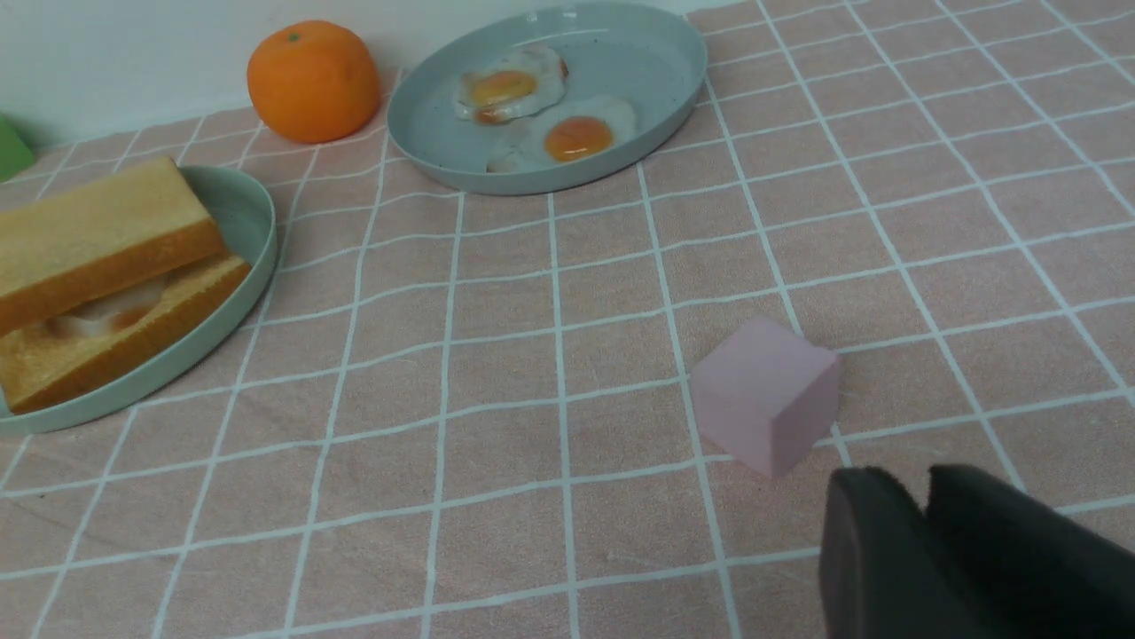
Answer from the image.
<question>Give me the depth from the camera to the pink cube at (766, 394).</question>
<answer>9.9 in.</answer>
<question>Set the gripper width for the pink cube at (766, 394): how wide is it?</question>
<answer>1.9 in.</answer>
